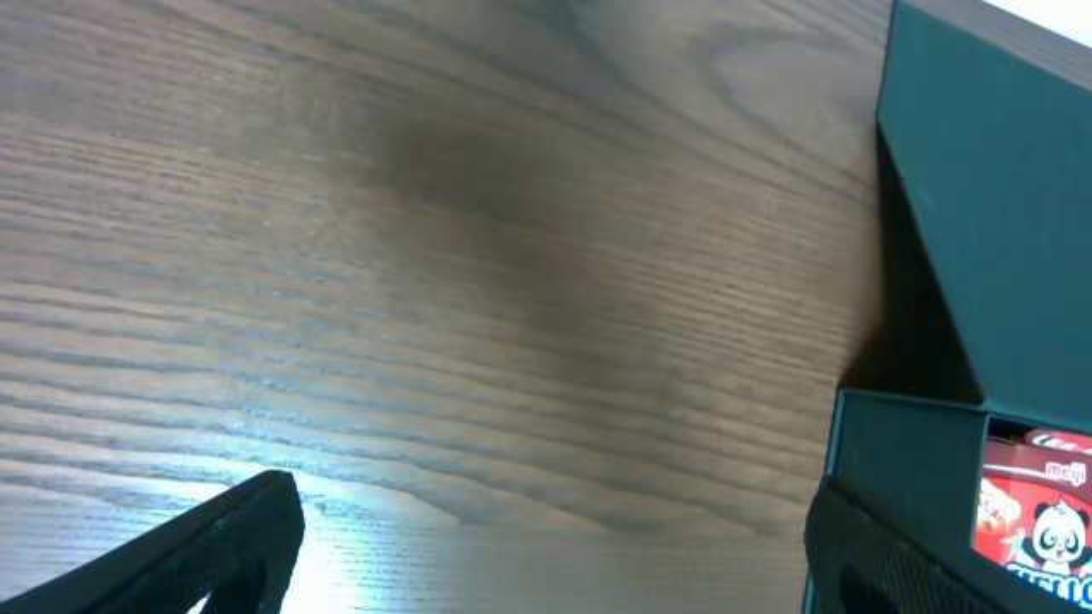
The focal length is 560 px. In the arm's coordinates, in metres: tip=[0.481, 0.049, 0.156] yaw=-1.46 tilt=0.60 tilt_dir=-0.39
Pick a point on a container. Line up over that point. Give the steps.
Container: pixel (1000, 256)
Going straight down, the gripper lands at: (435, 401)
Offset right in the image ≈ 0.298 m
Offset up in the image ≈ 0.075 m
Image right, in the arm's axes = (cos(yaw), sin(yaw)) = (cos(-1.46), sin(-1.46)) = (0.111, -0.994)
Image up, in the arm's axes = (-sin(yaw), cos(yaw)) = (0.994, 0.111)
Move = offset right × image right + offset up × image up = 0.298 × (0.111, -0.994) + 0.075 × (0.994, 0.111) = (0.108, -0.288) m
Target = tip + move = (0.481, 0.049) + (0.108, -0.288) = (0.589, -0.239) m
Length of the move = √(0.108² + (-0.288)²) = 0.308 m
Already lined up (within 0.02 m)? 0.308 ≥ 0.02, so no
